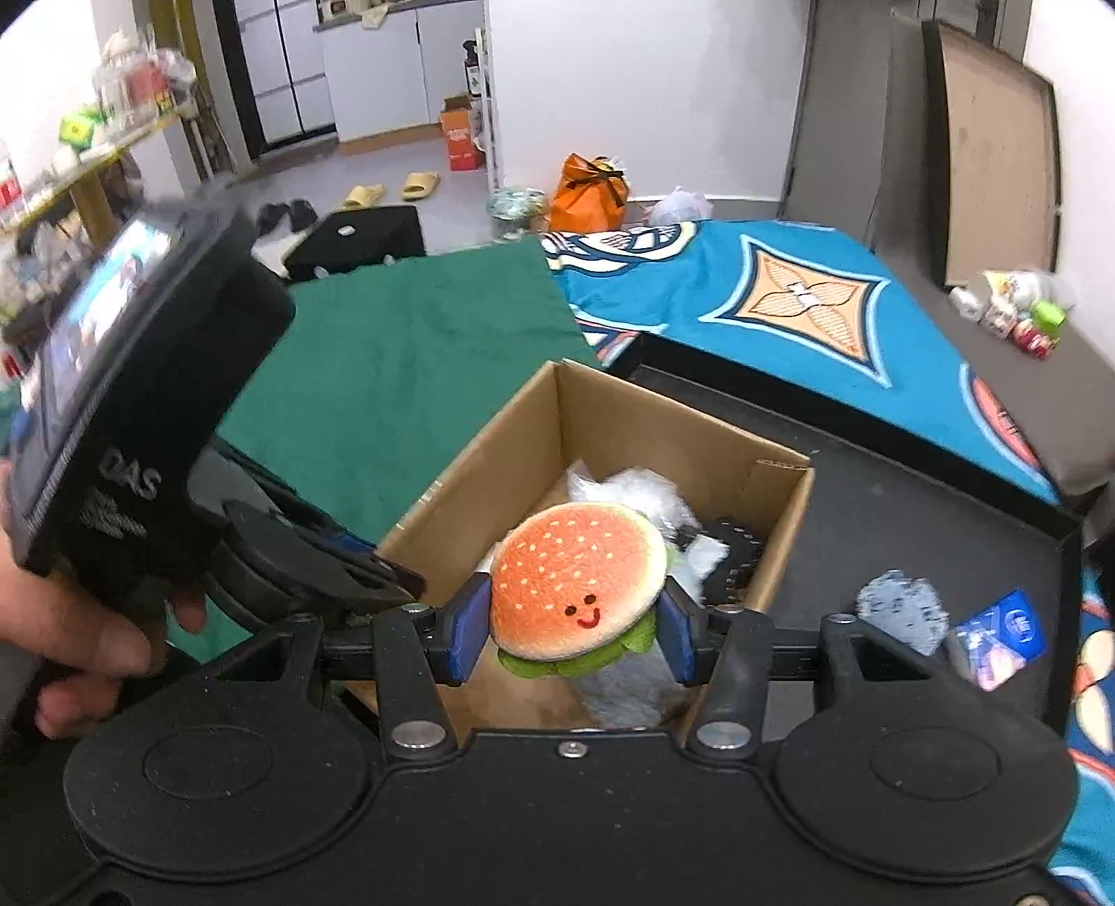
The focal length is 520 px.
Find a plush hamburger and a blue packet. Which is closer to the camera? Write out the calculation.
Plush hamburger: at (579, 579), depth ≈ 12.3 cm
Blue packet: at (1004, 638), depth ≈ 22.6 cm
Depths: 12.3 < 22.6
Closer: plush hamburger
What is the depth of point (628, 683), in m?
0.203
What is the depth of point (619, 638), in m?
0.117
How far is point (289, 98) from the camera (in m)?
2.066
